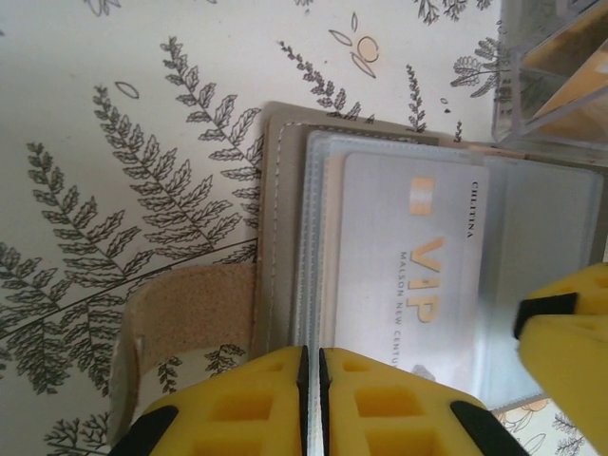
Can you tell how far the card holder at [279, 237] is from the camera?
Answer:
Close to 103 millimetres.
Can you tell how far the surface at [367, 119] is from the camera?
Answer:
Close to 112 millimetres.
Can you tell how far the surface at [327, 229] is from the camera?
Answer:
Close to 102 millimetres.
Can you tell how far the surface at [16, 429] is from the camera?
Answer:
Close to 80 millimetres.
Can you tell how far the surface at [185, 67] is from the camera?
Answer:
Close to 88 millimetres.
